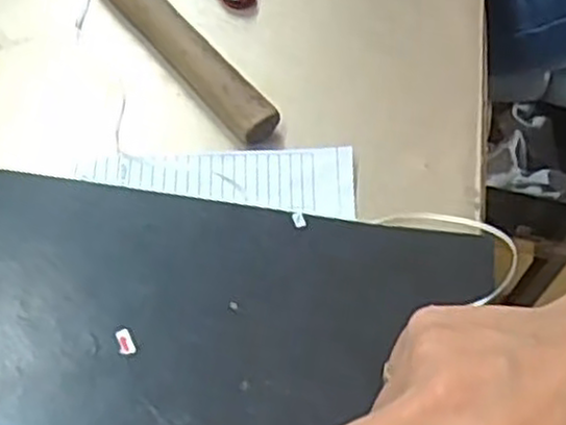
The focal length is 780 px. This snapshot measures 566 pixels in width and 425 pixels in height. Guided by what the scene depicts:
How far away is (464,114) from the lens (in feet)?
1.474

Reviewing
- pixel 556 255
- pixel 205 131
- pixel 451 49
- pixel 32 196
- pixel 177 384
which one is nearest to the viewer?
pixel 177 384

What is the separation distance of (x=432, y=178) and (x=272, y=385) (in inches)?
5.96

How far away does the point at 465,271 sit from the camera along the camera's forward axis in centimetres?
36.3

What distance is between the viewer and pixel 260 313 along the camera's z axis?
349mm

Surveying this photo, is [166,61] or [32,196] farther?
[166,61]

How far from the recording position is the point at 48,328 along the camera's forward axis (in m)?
0.338

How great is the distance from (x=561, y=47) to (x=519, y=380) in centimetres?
50.9

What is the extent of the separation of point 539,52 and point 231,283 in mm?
454

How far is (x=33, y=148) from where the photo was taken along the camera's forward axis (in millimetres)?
411

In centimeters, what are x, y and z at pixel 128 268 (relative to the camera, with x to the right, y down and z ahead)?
(-7.0, 2.5, 35.6)

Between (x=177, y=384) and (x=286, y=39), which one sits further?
(x=286, y=39)

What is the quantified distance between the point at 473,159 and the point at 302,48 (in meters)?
0.121

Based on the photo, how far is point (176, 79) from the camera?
435 mm

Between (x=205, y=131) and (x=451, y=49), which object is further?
(x=451, y=49)

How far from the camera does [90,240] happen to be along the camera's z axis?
36.2cm

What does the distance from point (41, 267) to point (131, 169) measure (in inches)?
2.87

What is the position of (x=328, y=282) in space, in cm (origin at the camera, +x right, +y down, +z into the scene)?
(2.1, 3.2, 35.8)

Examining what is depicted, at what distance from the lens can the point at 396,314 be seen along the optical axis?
13.79 inches

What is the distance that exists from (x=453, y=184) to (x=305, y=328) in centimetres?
12.5

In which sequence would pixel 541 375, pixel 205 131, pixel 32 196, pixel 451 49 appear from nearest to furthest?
1. pixel 541 375
2. pixel 32 196
3. pixel 205 131
4. pixel 451 49

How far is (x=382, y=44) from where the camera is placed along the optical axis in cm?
47.4

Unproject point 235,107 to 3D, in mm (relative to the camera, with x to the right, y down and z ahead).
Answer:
(-26, -56, 414)
